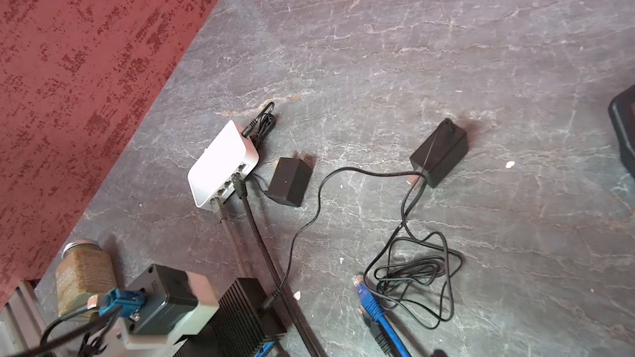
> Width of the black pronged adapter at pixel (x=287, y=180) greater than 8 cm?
No.
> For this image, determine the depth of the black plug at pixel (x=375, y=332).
24.0 cm.
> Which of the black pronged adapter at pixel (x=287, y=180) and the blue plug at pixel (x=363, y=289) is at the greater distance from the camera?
The black pronged adapter.
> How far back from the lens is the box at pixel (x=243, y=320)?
27.1 cm.
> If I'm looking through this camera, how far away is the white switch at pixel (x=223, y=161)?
36.6 cm.
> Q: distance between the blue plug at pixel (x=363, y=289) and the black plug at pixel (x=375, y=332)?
3.7 cm.
